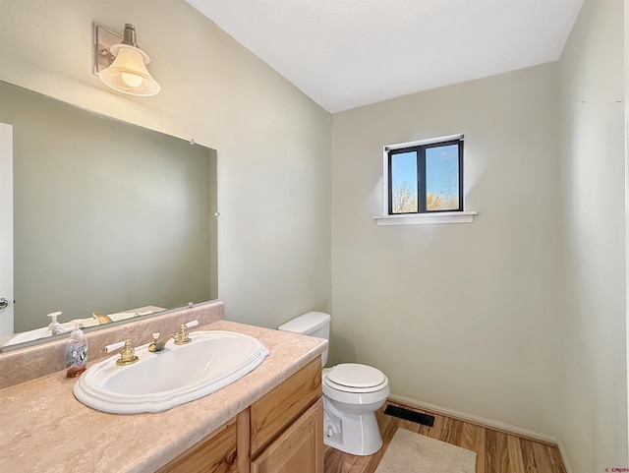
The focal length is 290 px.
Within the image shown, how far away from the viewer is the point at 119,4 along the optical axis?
1.11 metres

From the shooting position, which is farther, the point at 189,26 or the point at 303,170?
the point at 303,170

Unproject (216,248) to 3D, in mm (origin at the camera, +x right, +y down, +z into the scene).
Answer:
(-497, 60, 1488)

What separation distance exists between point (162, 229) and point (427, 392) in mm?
2094

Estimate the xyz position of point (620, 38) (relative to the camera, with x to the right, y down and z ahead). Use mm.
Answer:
(979, -632, 938)

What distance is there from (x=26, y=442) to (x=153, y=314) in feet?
2.01

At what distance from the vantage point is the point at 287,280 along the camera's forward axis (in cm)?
199

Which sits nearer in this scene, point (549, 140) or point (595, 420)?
point (595, 420)

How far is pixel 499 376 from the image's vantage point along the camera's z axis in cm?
194

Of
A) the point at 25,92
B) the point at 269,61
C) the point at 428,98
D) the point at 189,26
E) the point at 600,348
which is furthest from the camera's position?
the point at 428,98

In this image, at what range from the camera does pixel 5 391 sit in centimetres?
78

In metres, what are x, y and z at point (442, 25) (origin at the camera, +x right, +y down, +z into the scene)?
(0.65, -1.08, 1.49)

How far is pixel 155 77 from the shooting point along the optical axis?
1.23 m

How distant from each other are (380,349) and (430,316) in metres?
0.49

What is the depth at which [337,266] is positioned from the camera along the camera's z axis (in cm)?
252

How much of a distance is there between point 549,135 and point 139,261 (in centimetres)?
236

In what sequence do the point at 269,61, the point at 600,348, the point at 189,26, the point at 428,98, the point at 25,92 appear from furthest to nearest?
the point at 428,98, the point at 269,61, the point at 189,26, the point at 600,348, the point at 25,92

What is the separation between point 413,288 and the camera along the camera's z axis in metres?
2.19

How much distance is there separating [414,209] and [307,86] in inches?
47.8

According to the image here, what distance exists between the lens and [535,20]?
1.45m

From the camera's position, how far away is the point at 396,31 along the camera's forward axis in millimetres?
1537

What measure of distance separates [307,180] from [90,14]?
4.69 ft

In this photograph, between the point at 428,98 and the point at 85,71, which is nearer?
the point at 85,71
